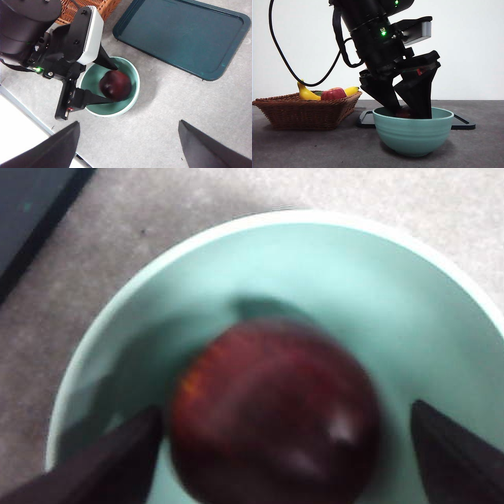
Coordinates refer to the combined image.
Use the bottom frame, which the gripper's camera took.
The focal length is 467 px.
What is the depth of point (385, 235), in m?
0.124
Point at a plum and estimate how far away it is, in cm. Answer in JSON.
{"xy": [275, 443], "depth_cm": 10.7}
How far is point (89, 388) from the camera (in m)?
0.119
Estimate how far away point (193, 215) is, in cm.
17.7
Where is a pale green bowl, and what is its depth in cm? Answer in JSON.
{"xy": [290, 222], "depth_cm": 12.2}
